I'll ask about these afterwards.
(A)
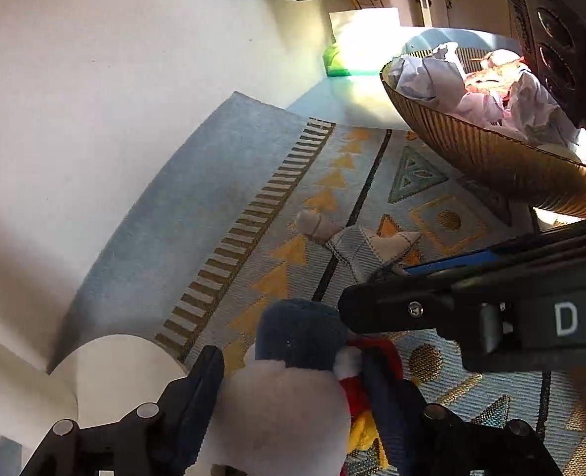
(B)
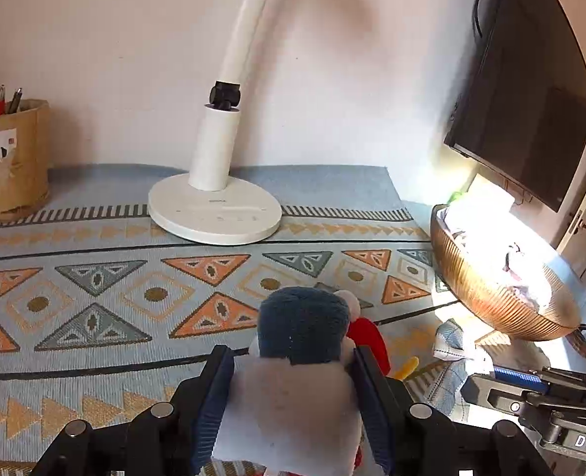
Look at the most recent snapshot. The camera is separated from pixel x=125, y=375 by 14.8 centimeters.
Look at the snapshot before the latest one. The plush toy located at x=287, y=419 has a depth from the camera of 8.6 centimeters.
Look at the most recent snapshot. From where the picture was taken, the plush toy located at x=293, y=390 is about 9.0 centimeters away.
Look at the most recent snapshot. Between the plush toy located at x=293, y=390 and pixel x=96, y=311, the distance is 16.7 centimeters.
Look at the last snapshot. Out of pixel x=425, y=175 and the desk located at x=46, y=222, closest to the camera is the desk located at x=46, y=222.
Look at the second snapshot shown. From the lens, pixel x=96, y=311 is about 17.9 centimeters away.
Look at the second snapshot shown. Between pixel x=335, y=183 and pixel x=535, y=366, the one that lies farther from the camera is pixel x=335, y=183.
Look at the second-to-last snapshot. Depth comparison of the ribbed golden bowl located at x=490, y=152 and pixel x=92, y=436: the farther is the ribbed golden bowl located at x=490, y=152.
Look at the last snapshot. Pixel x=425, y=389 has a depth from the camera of 20.2 centimeters.
